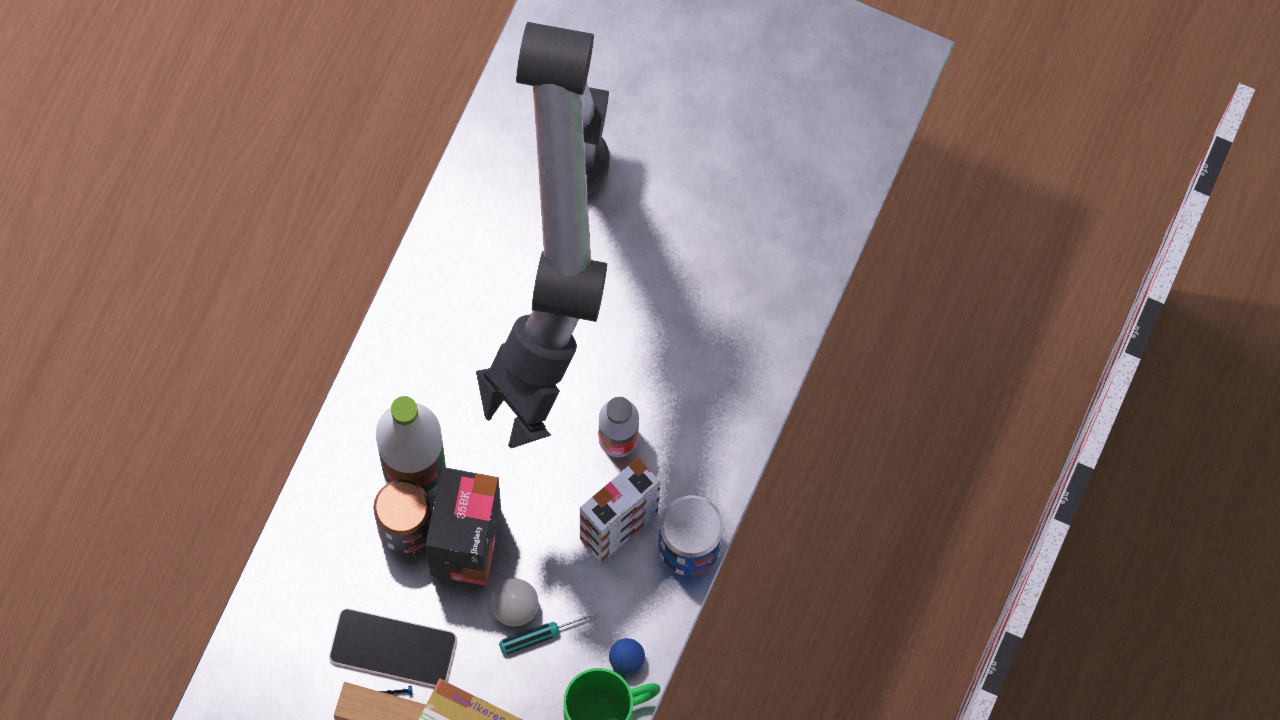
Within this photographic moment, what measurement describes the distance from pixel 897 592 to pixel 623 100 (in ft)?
2.899

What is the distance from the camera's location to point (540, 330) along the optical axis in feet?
13.847

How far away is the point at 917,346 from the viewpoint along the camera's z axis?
5403 millimetres

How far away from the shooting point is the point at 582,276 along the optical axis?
13.716 ft

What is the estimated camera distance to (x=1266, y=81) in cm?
551.2

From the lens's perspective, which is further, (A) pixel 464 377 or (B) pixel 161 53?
(B) pixel 161 53

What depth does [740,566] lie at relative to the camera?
531.8 centimetres

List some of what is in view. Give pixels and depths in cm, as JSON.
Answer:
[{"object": "ball", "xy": [627, 656], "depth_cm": 459.4}, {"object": "can", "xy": [402, 517], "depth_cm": 455.2}]

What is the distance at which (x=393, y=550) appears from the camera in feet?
15.239

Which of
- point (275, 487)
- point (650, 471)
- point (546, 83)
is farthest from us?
point (275, 487)

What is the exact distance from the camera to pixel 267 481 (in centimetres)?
533.9

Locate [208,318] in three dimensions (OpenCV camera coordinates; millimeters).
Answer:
(-594, -57, 5398)

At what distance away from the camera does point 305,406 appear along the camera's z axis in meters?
5.368

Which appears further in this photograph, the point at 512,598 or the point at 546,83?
the point at 512,598

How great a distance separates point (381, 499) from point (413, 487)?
4.0 cm

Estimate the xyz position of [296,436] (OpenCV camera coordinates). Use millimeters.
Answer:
(-469, 104, 5356)

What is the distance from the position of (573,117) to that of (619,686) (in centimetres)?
78.1

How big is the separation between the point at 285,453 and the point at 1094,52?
1266 mm
